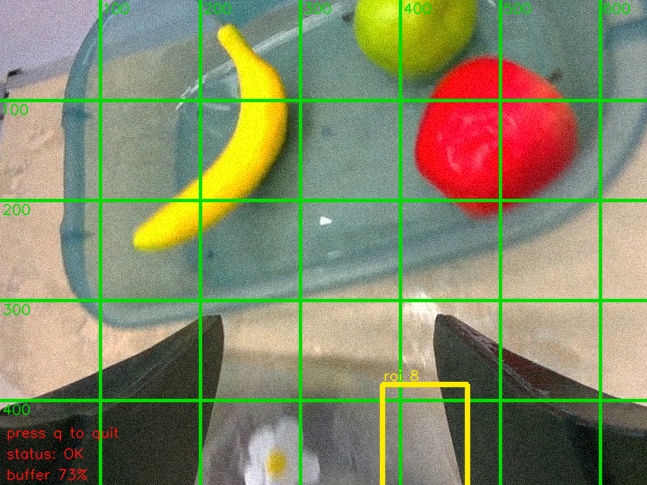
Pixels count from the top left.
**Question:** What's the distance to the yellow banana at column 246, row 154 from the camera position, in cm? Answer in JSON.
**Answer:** {"estimate_cm": 32.0}

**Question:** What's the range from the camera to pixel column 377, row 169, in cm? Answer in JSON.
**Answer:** {"estimate_cm": 31.7}

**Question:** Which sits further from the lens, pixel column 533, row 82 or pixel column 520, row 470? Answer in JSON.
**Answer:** {"estimate": "pixel column 533, row 82"}

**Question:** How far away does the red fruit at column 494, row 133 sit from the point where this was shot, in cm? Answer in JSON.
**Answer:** {"estimate_cm": 20.9}

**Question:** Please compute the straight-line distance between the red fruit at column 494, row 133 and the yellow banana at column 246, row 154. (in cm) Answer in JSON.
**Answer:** {"estimate_cm": 17.1}

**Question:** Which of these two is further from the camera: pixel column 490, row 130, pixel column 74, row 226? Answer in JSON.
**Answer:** {"estimate": "pixel column 74, row 226"}

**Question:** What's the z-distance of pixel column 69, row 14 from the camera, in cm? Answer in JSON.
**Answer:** {"estimate_cm": 47.9}

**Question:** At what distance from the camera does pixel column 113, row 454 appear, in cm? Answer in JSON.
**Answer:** {"estimate_cm": 7.4}

